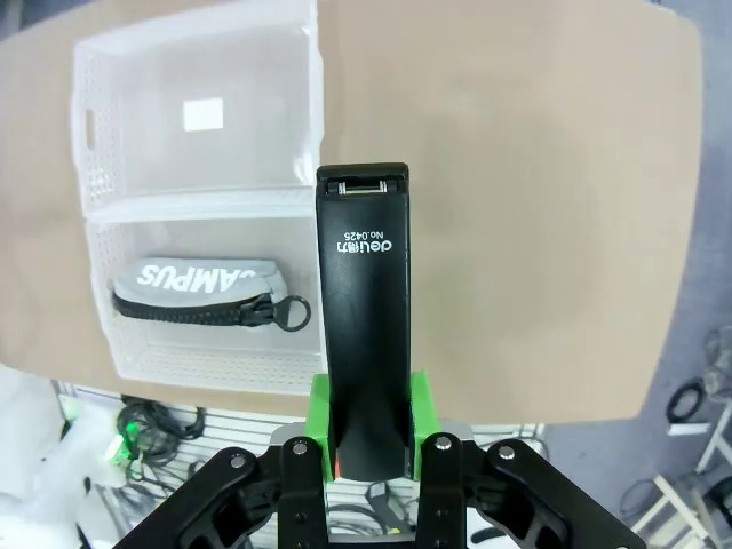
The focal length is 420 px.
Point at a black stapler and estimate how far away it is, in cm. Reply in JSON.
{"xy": [365, 313], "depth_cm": 13.2}
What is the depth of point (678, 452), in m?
1.680
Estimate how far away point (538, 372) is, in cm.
52.2
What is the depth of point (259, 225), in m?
0.473
